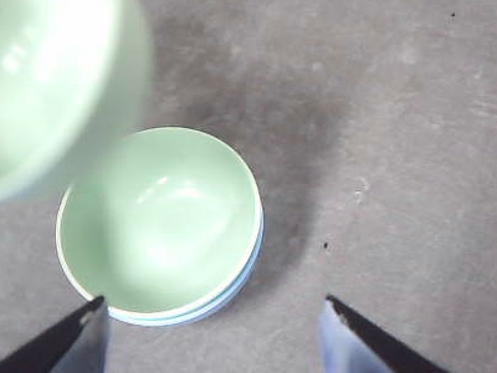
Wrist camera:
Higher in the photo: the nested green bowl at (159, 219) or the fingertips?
the nested green bowl at (159, 219)

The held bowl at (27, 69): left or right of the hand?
left

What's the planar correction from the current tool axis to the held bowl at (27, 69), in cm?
11.2 to the left, then 2.5 up

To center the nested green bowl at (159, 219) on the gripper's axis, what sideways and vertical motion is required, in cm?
4.2 to the left, then 9.5 down

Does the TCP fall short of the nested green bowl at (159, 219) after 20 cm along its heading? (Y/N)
Y

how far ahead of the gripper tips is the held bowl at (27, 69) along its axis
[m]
0.229

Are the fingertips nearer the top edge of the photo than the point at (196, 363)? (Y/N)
Y

